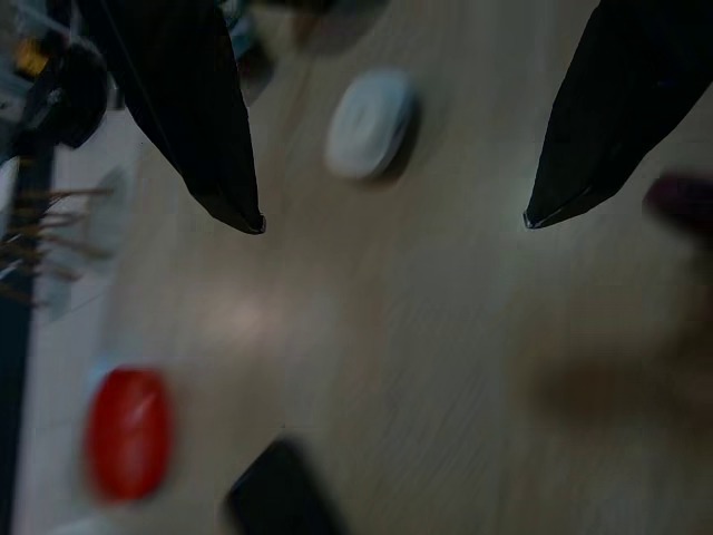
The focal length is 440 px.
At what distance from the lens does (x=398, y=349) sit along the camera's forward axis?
8.38 inches

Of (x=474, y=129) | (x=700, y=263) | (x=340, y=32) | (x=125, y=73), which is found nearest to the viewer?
(x=125, y=73)

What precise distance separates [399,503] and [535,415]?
0.263 feet

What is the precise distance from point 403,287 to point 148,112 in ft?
0.530

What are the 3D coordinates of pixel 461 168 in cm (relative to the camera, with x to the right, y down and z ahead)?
(4.8, -4.8, 20.0)

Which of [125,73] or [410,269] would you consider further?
[410,269]

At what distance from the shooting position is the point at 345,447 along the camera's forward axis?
0.228m

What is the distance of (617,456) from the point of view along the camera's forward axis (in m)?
0.146

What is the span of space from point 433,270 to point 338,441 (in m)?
0.105

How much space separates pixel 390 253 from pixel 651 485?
0.137 m

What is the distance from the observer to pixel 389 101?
8.75 inches

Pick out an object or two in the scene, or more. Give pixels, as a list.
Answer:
- red lid [128,434]
- dark phone [279,497]

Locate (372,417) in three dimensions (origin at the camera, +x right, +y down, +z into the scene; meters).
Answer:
(0.008, 0.071, 0.218)

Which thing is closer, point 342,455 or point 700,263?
point 700,263

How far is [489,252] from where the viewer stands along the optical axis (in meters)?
0.187

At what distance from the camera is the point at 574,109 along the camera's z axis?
0.085 meters

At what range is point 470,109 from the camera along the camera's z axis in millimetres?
200

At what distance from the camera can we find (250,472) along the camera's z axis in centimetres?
26.5
